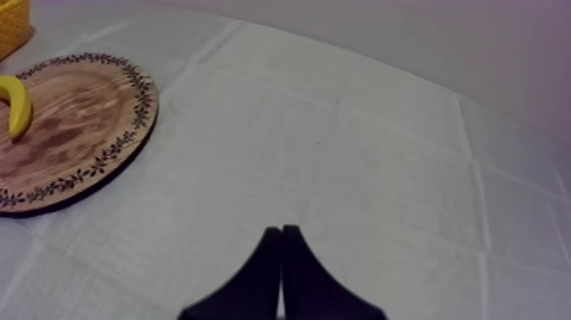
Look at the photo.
As seen in the photo, which lies farther from the camera: the board at (76, 145) or the spot at pixel (173, 304)? The board at (76, 145)
Measure how much further back the spot at pixel (402, 50) is relative to the spot at pixel (54, 266). Measure in centimeters. Around 36.7 centimetres
Let me know the depth of the banana at (16, 106). Measure in centimeters. Around 28.8 centimetres
Straight-line distance, the spot at pixel (402, 50) to the board at (76, 145), in centimeters? Around 56.2 centimetres
